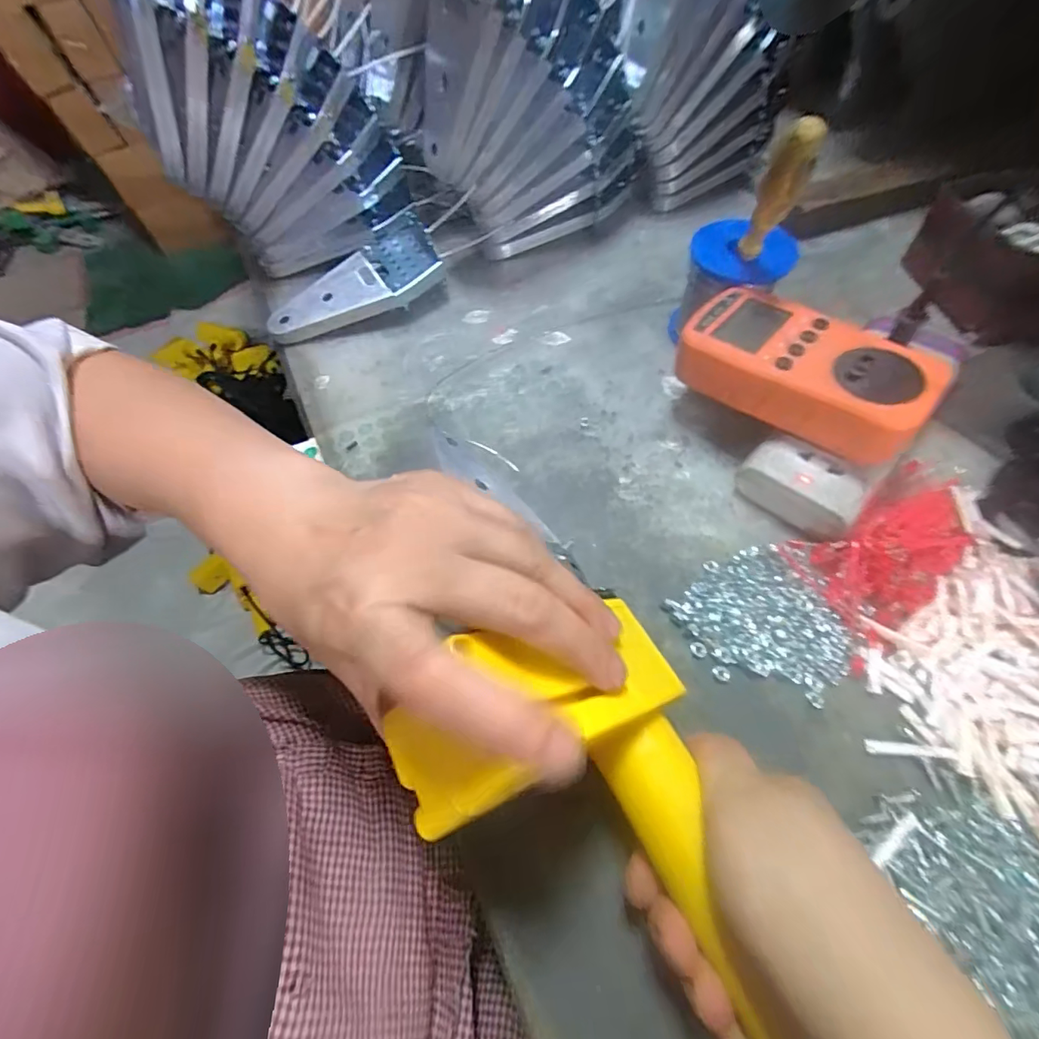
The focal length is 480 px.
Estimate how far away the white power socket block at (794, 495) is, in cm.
27.0
